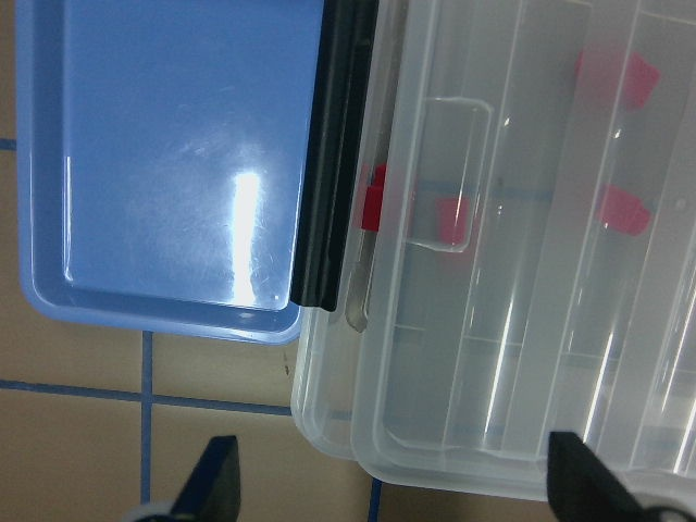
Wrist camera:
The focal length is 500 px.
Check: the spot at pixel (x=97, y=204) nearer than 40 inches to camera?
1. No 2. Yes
2
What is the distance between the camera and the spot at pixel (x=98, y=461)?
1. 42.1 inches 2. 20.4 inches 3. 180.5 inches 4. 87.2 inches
2
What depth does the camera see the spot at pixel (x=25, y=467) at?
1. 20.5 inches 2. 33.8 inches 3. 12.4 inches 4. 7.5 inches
1
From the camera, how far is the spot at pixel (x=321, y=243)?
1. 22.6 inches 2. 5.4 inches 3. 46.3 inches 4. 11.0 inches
4
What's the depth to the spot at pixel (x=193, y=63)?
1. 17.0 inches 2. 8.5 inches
1
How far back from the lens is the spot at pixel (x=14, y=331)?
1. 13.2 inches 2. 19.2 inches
2
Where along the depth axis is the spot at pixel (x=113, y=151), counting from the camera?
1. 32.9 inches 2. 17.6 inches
2
